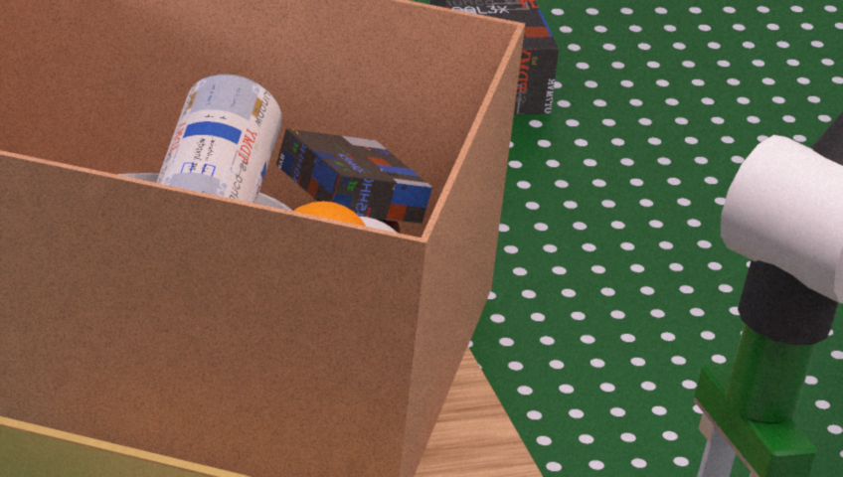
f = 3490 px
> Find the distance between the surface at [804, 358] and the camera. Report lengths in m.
2.08
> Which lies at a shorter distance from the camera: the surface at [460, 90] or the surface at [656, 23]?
surface at [460, 90]
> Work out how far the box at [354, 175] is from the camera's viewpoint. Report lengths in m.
2.35
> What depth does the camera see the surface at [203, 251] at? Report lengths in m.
2.20
